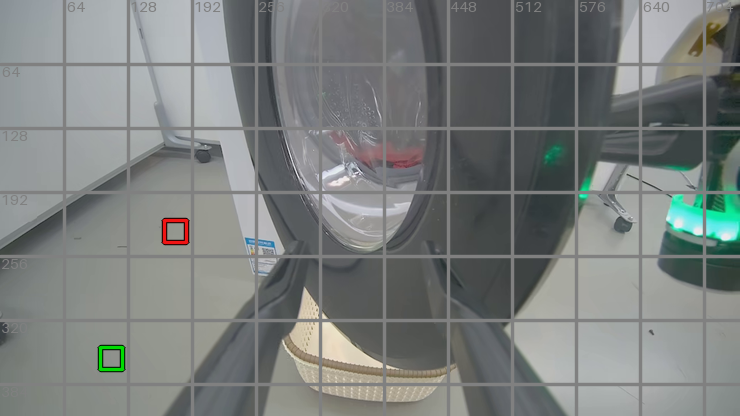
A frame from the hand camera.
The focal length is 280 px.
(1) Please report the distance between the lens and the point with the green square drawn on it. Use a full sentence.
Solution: The image puts the point with the green square drawn on it at a depth of 0.448 m.
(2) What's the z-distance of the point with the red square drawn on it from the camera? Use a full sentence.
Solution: The estimated depth of the point with the red square drawn on it from the camera is 0.724 m.
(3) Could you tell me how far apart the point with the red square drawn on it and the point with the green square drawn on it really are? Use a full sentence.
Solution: The vector from the point with the red square drawn on it to the point with the green square drawn on it has a length of 0.339 m.
